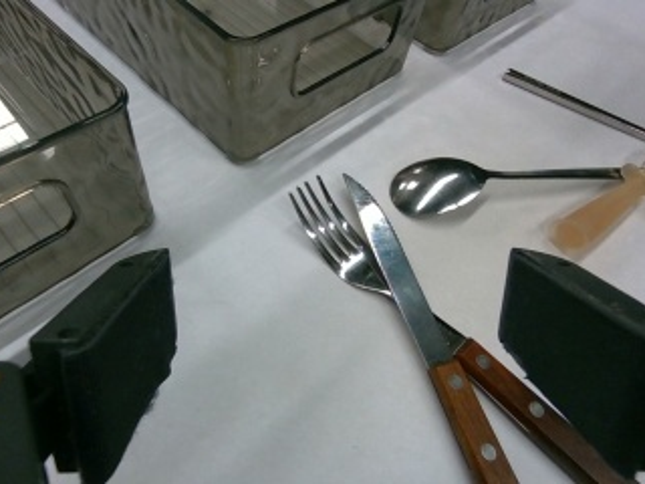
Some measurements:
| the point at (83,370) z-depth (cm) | 6.1 |
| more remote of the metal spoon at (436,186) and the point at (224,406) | metal spoon at (436,186) |
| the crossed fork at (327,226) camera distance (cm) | 22.4 |
